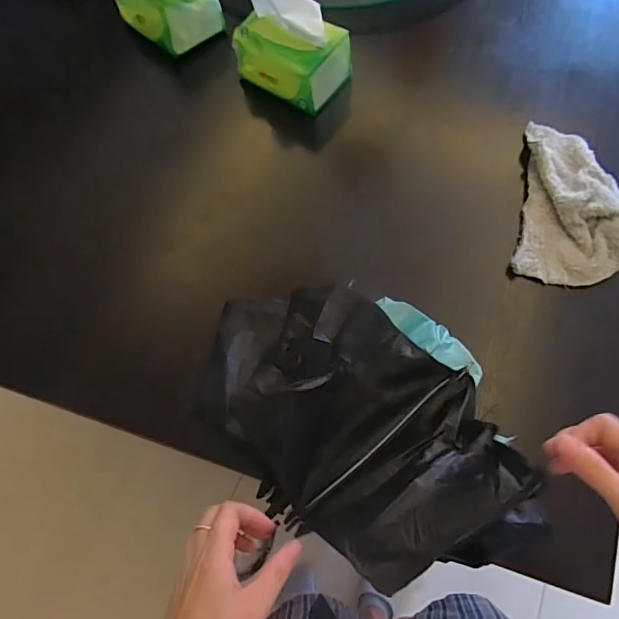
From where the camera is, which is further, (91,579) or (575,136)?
(91,579)

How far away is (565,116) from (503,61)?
0.403 feet

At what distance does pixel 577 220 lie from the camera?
54.4 cm

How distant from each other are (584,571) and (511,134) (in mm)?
533

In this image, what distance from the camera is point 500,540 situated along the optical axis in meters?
0.390

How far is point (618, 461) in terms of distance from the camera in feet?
0.970

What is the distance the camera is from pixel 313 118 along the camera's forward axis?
693 millimetres

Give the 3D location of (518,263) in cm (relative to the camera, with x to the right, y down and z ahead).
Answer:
(24.5, -5.3, 54.0)

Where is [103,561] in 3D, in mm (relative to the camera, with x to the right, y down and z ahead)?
(-685, 846, 1572)

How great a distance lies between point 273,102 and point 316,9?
0.133m

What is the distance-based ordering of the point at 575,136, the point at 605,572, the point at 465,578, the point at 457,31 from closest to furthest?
1. the point at 605,572
2. the point at 575,136
3. the point at 457,31
4. the point at 465,578

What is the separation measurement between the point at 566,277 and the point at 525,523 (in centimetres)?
28.6

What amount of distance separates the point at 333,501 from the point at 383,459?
0.056m

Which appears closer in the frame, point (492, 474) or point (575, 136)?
point (492, 474)

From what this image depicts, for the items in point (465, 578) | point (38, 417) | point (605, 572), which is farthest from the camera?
point (38, 417)

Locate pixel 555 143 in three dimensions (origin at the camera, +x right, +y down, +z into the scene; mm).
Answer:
(327, -218, 622)

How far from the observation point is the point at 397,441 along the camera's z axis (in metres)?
0.410

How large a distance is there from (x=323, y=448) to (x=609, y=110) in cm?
62.4

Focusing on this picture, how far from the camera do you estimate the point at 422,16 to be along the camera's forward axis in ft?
2.501

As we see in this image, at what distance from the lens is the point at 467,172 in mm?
673

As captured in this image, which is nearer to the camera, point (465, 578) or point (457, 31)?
point (457, 31)

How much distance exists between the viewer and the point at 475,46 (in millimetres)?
706

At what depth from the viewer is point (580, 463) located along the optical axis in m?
0.289
